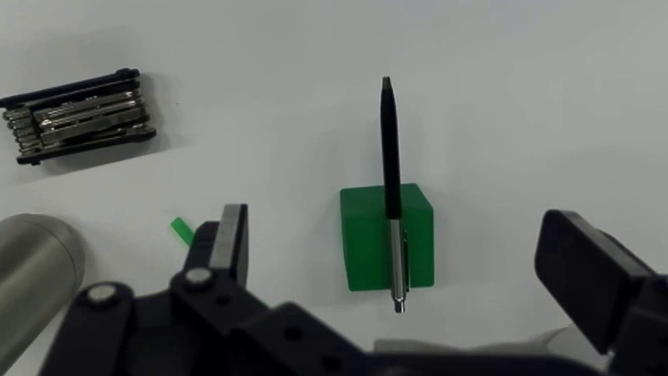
Please estimate how far pixel (597,160) lies from the green block at pixel (365,251).
Answer: Estimated: 16.3 cm.
The pen at pixel (391,158) — depth?
Answer: 29.2 cm or so.
What distance is the green block at pixel (365,251) from the camera at?
Answer: Roughly 31.0 cm.
Please report how much more distance separates the camera from pixel (481,49) than from pixel (319,347).
Answer: By about 24.1 cm.
Report the depth value at pixel (249,110).
Answer: About 33.3 cm.
Between pixel (249,110) and the pen at pixel (391,158), how far is it?
Answer: About 10.0 cm, straight-line.
